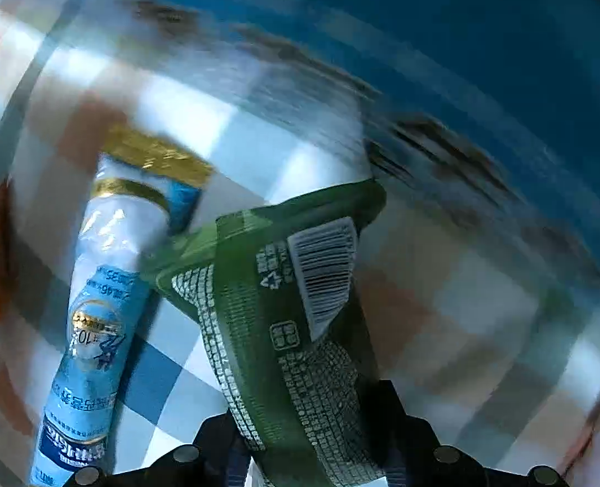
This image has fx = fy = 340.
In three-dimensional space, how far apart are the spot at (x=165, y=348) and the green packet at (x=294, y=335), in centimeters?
About 6.5 cm.

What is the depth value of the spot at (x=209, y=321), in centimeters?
About 8.3 cm.

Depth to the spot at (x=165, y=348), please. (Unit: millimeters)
About 119 mm.

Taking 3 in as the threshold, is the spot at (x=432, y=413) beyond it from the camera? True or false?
True.

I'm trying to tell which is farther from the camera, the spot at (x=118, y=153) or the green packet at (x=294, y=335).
The spot at (x=118, y=153).

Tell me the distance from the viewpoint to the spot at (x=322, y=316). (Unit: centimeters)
About 8.4 cm.

